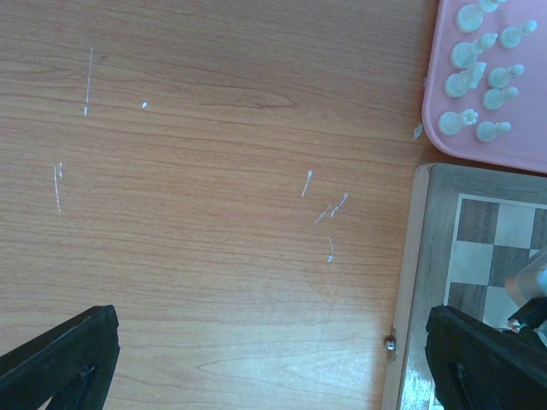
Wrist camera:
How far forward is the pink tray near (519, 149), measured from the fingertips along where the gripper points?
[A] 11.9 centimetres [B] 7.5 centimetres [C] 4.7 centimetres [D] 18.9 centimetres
D
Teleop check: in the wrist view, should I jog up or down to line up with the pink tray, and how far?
0.2 centimetres up
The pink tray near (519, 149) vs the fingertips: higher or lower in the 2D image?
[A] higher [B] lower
A
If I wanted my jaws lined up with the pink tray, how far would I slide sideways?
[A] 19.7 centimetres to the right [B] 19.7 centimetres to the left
A
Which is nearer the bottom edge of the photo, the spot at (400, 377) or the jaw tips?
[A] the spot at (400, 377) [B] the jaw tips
A
